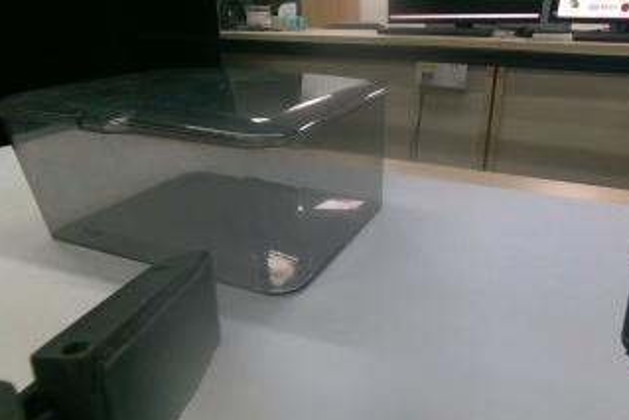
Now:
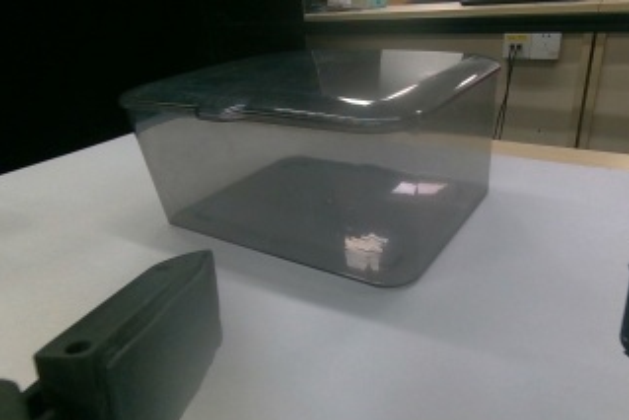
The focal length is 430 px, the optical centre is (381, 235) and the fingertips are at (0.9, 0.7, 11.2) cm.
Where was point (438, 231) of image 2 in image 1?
[329, 241]
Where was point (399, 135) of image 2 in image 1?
[280, 150]
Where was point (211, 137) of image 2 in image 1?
[98, 149]
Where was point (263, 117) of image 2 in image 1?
[151, 130]
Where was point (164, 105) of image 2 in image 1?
[44, 114]
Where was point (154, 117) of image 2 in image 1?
[37, 127]
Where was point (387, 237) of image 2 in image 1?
[275, 247]
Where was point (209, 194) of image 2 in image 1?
[97, 207]
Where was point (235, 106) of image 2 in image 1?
[121, 118]
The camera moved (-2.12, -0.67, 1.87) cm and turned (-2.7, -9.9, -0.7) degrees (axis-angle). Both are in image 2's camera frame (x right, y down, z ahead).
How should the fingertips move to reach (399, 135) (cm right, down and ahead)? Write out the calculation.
In image 1: (280, 150)
Lens distortion: small
Without the rotation = (280, 150) rotated by (2.7, 9.9, 0.7) degrees = (357, 130)
Shift in x = 357 - 399 = -42 px
Pixels from centre = 357 - 381 = -24 px
Depth = (focal length · move right - pixels from centre · move ahead) / shift = (430 · (-2.12) - (-24) · 1.87) / (-42) = (-911.6 - (-44.88)) / (-42) = -866.72 / (-42) = 20.6 cm
Right of the camera = (x - centre x) · depth / focal length = (399 - 381) · 20.6 / 430 = 0.9 cm
Down from the camera = (y - centre y) · depth / focal length = (135 - 235) · 20.6 / 430 = -4.8 cm
From the fingertips = (right, down, depth) - fingertips = (0.9, -4.8, 20.6) - (0.9, 0.7, 11.2) = (0.0, -5.5, 9.4) cm
Between the fingers? no
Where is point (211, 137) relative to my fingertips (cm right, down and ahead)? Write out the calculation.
In image 1: (98, 149)
Lens distortion: small, but the parallax is too slight for a reliable depth
Depth ≈ 26.5 cm
Right of the camera = (x - centre x) · depth / focal length = (211 - 381) · 26.5 / 430 = -10.5 cm
Down from the camera = (y - centre y) · depth / focal length = (137 - 235) · 26.5 / 430 = -6.0 cm
From the fingertips = (right, down, depth) - fingertips = (-10.5, -6.0, 26.5) - (0.9, 0.7, 11.2) = (-11.4, -6.7, 15.3) cm
Between the fingers? no
